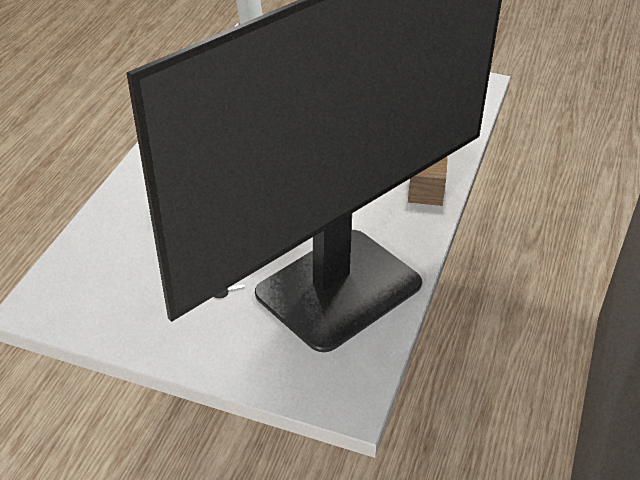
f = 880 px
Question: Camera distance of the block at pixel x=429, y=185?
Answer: roughly 1.46 m

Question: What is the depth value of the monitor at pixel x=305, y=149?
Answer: roughly 1.10 m

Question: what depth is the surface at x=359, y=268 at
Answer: roughly 1.36 m

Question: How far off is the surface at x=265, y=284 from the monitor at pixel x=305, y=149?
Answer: roughly 0.31 m

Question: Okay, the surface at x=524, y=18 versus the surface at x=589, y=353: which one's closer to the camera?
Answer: the surface at x=589, y=353

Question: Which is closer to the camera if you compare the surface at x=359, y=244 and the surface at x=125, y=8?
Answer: the surface at x=359, y=244

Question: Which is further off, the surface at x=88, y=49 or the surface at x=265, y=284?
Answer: the surface at x=88, y=49

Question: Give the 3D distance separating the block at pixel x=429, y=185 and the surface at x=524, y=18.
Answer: roughly 1.94 m

